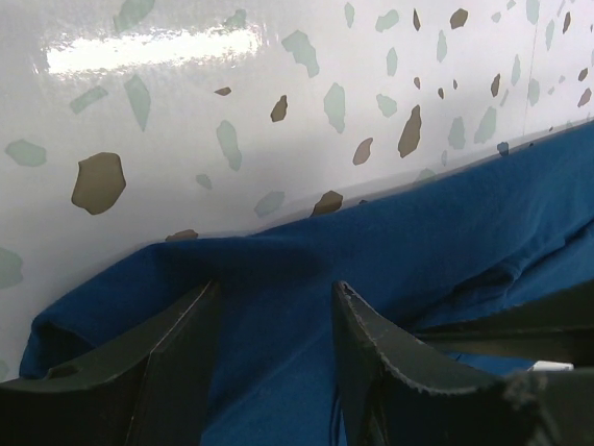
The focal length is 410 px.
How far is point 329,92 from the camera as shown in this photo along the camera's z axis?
0.16 meters

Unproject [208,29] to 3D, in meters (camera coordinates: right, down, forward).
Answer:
(-0.028, -0.061, 0.126)

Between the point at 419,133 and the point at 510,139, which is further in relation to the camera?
the point at 510,139

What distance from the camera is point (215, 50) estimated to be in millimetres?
129

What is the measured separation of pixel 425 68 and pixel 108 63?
13.9 centimetres

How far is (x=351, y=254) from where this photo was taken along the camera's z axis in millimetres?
171

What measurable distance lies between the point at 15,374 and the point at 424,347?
0.388 ft

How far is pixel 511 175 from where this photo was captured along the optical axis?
23.8 centimetres

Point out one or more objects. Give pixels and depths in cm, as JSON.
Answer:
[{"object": "navy cloth", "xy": [269, 382], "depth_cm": 17.6}]

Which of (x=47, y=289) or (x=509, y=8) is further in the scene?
(x=509, y=8)

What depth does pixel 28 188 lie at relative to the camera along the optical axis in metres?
0.11

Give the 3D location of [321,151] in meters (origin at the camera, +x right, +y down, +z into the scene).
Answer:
(0.010, -0.029, 0.166)

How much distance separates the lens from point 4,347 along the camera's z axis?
0.383 feet

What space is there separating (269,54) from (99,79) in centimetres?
5.7

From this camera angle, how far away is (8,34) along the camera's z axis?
98 mm

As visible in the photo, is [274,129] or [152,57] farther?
[274,129]

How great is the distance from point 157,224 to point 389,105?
0.370 ft

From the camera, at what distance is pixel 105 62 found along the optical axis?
0.11 metres
